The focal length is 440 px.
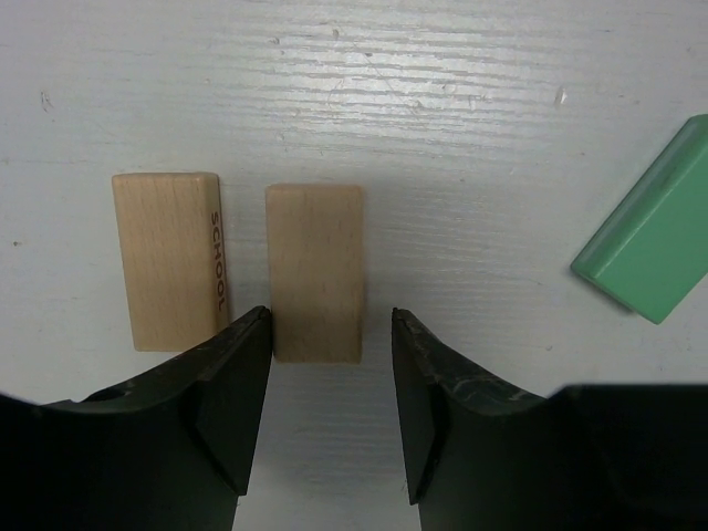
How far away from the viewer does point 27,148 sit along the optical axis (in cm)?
14.6

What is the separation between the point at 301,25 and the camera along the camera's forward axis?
0.13 metres

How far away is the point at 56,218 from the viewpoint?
5.95 inches

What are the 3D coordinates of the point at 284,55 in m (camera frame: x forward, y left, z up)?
(0.135, 0.019, 0.067)

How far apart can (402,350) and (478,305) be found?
48mm

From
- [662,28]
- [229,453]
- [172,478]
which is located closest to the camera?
[172,478]

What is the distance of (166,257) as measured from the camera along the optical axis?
0.14m

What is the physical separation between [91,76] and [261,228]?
0.07 meters

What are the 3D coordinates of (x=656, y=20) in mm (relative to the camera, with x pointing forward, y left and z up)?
(129, -93, 75)

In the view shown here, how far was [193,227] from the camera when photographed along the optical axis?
0.446 ft

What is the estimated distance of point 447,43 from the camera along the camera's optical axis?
13.3 centimetres

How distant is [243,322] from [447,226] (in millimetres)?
73

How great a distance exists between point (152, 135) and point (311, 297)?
7.5cm

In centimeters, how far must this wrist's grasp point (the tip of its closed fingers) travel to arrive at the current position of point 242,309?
3.3

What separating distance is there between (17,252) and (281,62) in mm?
116

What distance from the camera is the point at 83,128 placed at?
0.470 ft

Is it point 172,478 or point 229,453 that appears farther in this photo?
point 229,453

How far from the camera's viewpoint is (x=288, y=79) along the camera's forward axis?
0.14 m

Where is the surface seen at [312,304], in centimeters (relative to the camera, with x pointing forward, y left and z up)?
(14.2, 1.1, -1.1)

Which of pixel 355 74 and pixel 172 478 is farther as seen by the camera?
pixel 355 74

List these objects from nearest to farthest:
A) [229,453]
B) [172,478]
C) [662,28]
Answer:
[172,478] → [229,453] → [662,28]

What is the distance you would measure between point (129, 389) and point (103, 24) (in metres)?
0.12

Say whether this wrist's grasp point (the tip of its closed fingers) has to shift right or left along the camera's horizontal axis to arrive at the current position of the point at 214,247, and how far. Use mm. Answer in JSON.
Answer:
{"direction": "left", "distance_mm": 37}

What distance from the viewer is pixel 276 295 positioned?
142mm

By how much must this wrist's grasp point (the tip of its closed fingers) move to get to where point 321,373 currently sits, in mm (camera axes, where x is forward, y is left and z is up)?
(12, 4, -22)

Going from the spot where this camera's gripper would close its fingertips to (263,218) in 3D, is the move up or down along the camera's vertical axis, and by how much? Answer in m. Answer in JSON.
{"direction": "up", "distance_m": 0.034}
